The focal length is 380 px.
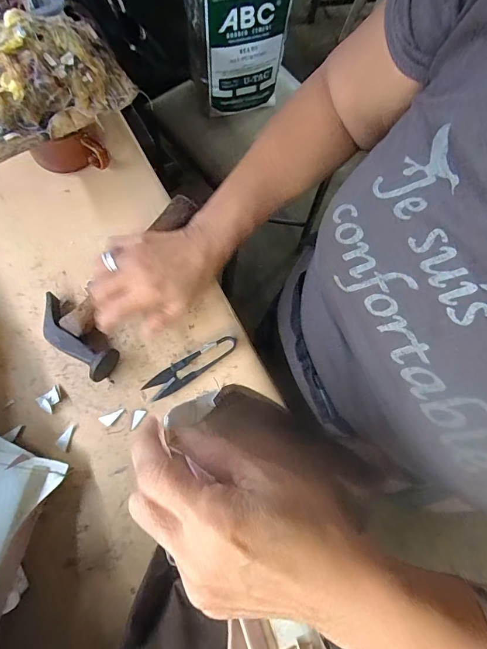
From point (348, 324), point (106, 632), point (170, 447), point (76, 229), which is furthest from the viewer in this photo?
point (76, 229)

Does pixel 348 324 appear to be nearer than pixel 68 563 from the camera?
Yes

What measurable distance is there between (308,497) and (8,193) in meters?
0.436

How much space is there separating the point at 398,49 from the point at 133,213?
29.7 cm

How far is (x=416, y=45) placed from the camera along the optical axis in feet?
0.750

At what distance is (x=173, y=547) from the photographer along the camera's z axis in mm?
167

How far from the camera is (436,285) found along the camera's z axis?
21.3 centimetres

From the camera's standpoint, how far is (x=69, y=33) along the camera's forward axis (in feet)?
1.114

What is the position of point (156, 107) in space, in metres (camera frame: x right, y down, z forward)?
(-0.167, -0.421, 0.733)

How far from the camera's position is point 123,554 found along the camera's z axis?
1.075 feet

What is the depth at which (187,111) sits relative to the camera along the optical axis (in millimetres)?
740

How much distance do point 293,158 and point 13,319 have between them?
308 millimetres

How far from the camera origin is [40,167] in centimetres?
42.7

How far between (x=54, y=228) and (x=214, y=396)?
303 mm

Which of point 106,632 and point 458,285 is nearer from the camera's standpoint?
point 458,285

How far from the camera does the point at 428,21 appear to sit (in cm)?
21.6

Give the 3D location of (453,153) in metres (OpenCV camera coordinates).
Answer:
(0.110, -0.089, 0.198)

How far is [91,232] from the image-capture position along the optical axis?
415mm

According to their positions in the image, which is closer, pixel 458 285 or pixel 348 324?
pixel 458 285

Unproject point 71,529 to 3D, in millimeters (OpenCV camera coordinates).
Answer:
(-146, 174, 329)

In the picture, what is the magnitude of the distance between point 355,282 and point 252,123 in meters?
0.641

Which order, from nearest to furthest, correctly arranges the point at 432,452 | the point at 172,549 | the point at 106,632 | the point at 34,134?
the point at 172,549, the point at 432,452, the point at 106,632, the point at 34,134

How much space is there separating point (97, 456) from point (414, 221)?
317 millimetres
